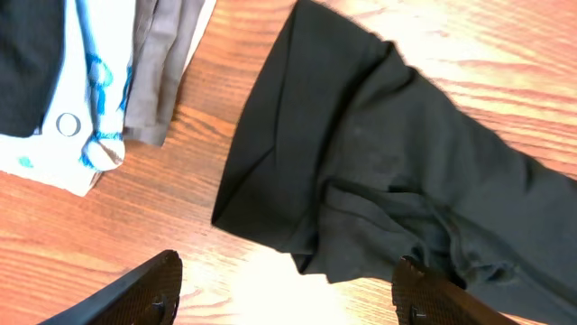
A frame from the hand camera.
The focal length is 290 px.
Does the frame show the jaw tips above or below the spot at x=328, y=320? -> The jaw tips appear above the spot at x=328, y=320 in the frame.
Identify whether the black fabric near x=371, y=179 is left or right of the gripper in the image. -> Right!
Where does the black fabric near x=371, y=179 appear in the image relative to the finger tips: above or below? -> The black fabric near x=371, y=179 appears above the finger tips in the image.
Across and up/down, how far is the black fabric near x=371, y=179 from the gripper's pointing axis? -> Move the gripper 2.6 in right and 1.6 in down.
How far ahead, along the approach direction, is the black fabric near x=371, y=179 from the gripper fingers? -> It's 5.2 in.
